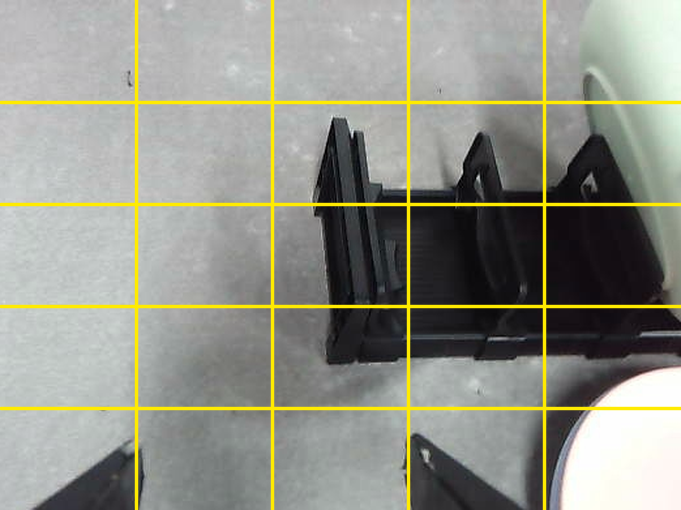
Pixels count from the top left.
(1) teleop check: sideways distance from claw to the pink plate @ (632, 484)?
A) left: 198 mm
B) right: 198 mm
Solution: B) right: 198 mm
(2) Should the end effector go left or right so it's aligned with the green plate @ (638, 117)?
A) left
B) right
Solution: B) right
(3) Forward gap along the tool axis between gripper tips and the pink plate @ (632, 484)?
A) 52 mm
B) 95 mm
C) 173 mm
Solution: C) 173 mm
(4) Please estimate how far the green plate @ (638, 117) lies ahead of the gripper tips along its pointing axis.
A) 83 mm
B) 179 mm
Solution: B) 179 mm
